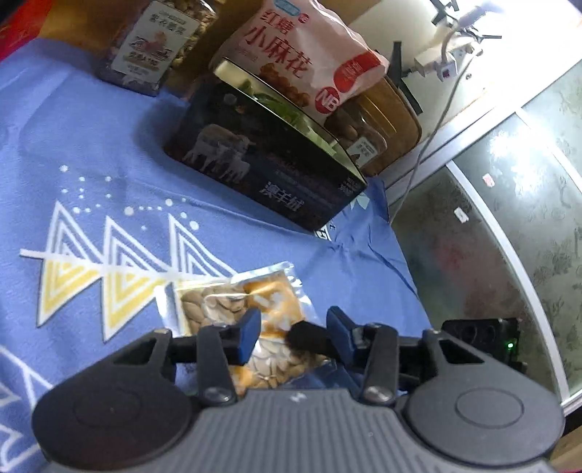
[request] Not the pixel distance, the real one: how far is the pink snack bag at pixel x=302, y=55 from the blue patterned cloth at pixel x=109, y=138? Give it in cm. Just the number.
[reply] 25.3
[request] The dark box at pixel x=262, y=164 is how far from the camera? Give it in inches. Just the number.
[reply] 9.3
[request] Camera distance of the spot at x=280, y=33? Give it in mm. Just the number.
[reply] 253
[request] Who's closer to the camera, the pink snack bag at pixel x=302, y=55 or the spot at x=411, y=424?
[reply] spot at x=411, y=424
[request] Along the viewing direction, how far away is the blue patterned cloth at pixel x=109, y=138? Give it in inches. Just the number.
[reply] 6.2
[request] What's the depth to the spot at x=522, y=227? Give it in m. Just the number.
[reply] 0.457
